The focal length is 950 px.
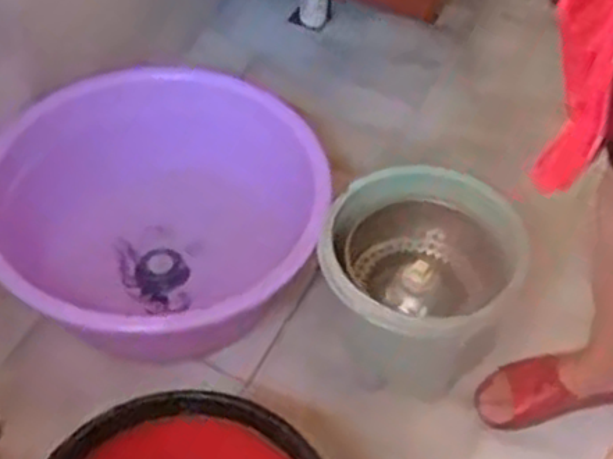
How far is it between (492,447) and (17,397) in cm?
60.3

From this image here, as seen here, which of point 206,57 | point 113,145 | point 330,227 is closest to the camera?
point 330,227

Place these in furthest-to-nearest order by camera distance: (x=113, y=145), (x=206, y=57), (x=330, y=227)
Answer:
(x=206, y=57) > (x=113, y=145) > (x=330, y=227)

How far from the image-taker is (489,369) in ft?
4.142

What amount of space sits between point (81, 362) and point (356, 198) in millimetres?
424

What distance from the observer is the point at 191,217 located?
136.7 centimetres

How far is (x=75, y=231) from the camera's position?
1.290 m

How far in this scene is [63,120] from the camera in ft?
4.309

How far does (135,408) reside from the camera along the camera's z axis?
0.936 meters

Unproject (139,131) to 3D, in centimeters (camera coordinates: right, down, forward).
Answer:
(-23.9, -14.1, 137.0)

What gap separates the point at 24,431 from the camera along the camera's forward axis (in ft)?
3.972

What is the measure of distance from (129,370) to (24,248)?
0.693 ft

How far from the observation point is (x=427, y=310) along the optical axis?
3.839ft

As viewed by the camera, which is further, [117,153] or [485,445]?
[117,153]

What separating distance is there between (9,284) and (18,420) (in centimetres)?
17.0

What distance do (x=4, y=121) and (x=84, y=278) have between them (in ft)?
0.756

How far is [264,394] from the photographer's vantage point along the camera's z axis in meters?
1.257

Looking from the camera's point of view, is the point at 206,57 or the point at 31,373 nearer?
the point at 31,373

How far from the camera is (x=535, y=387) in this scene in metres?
1.181

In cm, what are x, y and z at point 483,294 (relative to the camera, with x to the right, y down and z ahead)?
(21.4, 7.8, 115.9)

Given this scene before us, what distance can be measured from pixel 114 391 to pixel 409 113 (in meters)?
0.866

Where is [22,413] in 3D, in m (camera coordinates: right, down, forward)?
(-0.354, 0.230, 1.218)

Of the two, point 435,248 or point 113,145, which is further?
point 113,145
